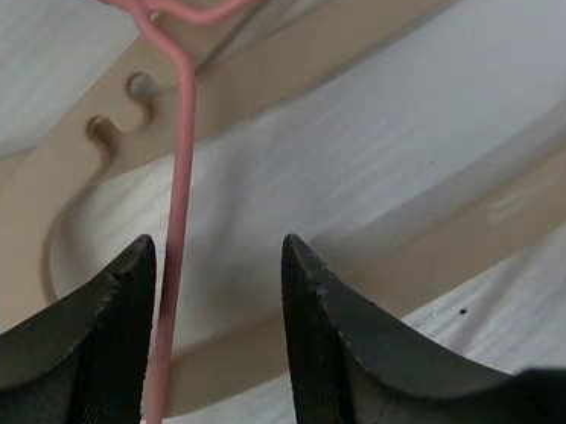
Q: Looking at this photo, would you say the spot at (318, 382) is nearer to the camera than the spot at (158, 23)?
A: yes
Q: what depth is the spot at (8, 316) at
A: 6.0 inches
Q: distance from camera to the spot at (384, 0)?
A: 5.6 inches
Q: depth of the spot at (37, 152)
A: 5.6 inches
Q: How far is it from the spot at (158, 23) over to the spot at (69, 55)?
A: 1.1 inches
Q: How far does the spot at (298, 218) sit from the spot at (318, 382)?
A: 2.7 inches
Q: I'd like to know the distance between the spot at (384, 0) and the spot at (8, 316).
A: 4.9 inches
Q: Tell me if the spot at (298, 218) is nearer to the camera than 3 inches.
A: no
